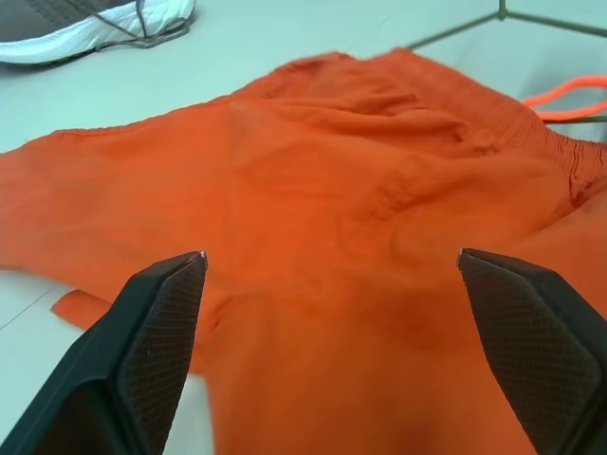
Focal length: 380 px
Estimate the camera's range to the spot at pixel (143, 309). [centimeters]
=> Roughly 6.7 centimeters from the viewpoint.
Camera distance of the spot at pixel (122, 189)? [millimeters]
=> Close to 250 millimeters.
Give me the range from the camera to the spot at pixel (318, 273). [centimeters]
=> Depth: 18.8 centimeters.
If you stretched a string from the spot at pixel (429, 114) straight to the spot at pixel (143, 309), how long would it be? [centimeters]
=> My estimate is 23.3 centimeters.
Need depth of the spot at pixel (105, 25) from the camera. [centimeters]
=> 43.8 centimeters.
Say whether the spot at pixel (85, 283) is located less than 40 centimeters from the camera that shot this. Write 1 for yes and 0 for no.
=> 1
